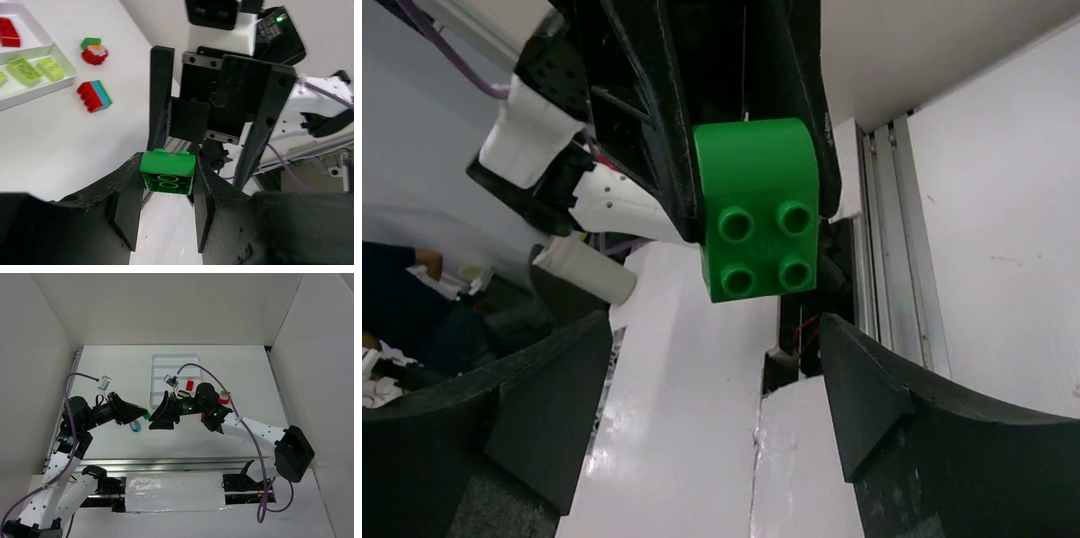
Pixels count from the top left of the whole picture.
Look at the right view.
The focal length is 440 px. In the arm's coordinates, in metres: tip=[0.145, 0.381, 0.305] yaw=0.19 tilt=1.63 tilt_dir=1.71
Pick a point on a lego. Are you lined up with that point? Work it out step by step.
Lego: at (757, 209)
Spot straight below the gripper: (1002, 510)
Error right in the picture ≈ 0.042 m (measured in the arm's xy plane; from this camera angle, the point appears left of the landing spot)
Error up in the picture ≈ -0.001 m
Picture right, in the arm's axes = (cos(yaw), sin(yaw)) = (cos(0.19), sin(0.19)) = (0.982, 0.189)
Picture up, in the arm's axes = (-sin(yaw), cos(yaw)) = (-0.189, 0.982)
Move = error right * picture right + error up * picture up = 0.042 * (0.982, 0.189) + (-0.001) * (-0.189, 0.982) = (0.041, 0.007) m
Goal = tip + move = (0.145, 0.381) + (0.041, 0.007) = (0.186, 0.388) m
Length of the move = sqrt(0.041^2 + 0.007^2) = 0.042 m
Lined up (within 0.02 m)? 0.042 >= 0.02, so no
